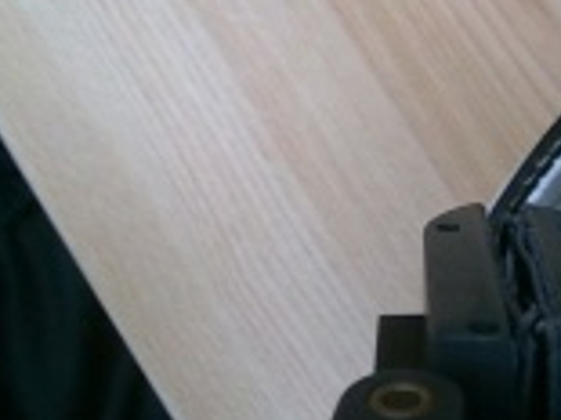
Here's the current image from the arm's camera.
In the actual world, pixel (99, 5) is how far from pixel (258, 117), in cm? 4.8 cm.
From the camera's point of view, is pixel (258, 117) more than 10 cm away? Yes.
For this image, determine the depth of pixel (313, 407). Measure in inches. 7.0 in.
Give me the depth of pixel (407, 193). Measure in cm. 17.3 cm.
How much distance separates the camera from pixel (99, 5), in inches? 7.8 in.
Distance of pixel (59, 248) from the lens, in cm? 26.5 cm.
